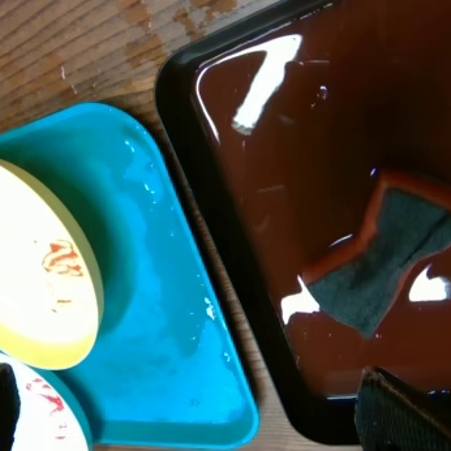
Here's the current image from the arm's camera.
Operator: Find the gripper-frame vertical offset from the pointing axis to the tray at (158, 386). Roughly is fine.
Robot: It's 21 centimetres down in the gripper's frame.
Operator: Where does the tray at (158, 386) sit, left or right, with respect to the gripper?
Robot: That's left.
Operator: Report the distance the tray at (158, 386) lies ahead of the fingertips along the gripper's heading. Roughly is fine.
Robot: Approx. 21 centimetres.
